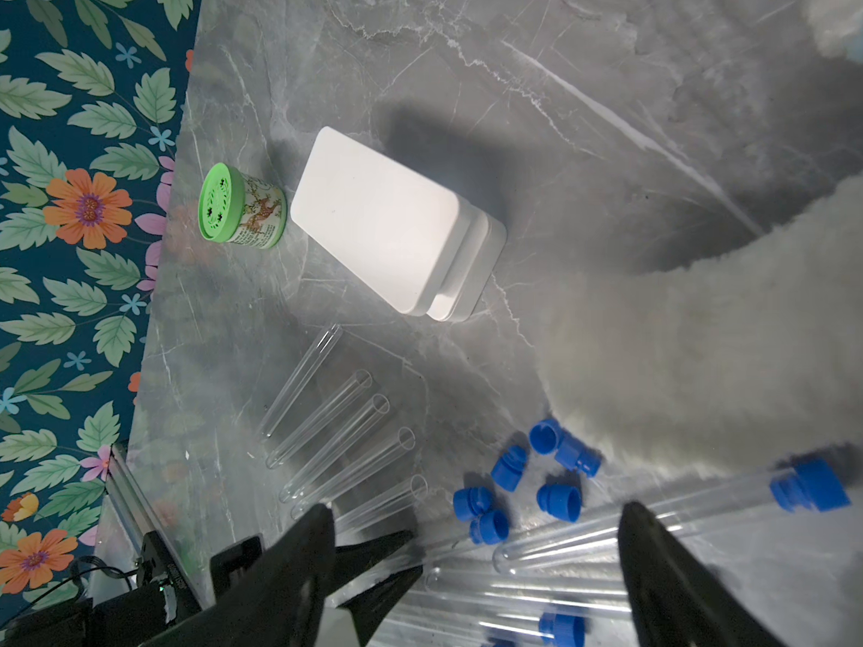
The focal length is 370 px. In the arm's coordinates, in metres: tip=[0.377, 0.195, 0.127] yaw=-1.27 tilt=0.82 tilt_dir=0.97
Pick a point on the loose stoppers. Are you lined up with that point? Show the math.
Loose stoppers: at (559, 501)
Where the gripper would land if lowered vertically: (585, 454)
Error right in the picture ≈ -0.013 m
Error up in the picture ≈ -0.022 m
Picture right, in the arm's axes = (cos(yaw), sin(yaw)) = (cos(-1.27), sin(-1.27)) = (0.296, -0.955)
Picture up, in the arm's axes = (-sin(yaw), cos(yaw)) = (0.955, 0.296)
Move = error right · picture right + error up · picture up = -0.013 · (0.296, -0.955) + (-0.022) · (0.955, 0.296) = (-0.025, 0.006) m
New position = tip + move = (0.377, 0.195) + (-0.025, 0.006) = (0.352, 0.201) m
Distance to move = √((-0.025)² + 0.006²) = 0.026 m
Lined up (within 0.02 m)? 0.026 ≥ 0.02, so no
